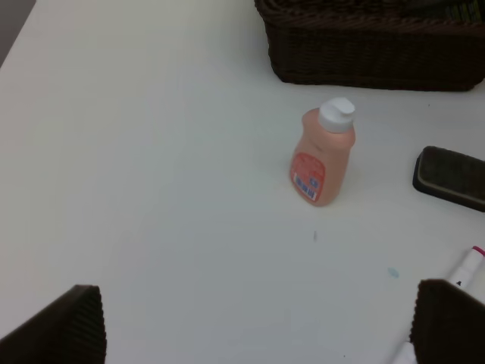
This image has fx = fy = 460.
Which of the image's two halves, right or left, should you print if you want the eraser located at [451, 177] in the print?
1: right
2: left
1
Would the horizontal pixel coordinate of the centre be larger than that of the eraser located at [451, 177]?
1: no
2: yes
1
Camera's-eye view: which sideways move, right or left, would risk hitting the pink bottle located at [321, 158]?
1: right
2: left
1
